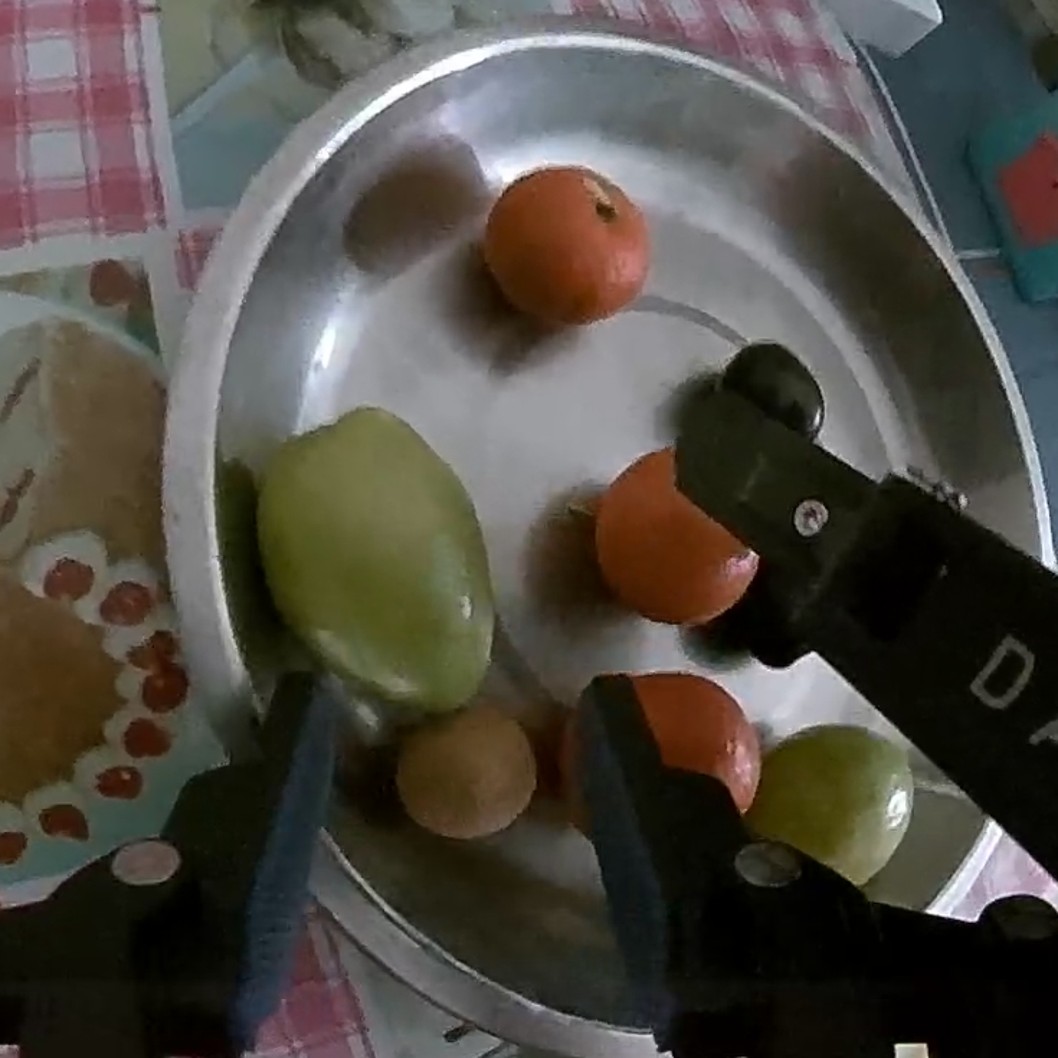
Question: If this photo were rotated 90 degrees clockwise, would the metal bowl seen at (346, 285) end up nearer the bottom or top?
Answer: top

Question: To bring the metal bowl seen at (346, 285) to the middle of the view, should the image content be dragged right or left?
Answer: right

